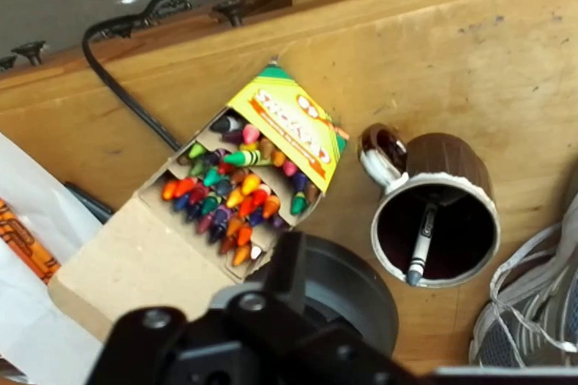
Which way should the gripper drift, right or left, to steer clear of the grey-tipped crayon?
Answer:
left
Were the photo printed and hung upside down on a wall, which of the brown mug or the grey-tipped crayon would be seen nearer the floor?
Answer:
the brown mug
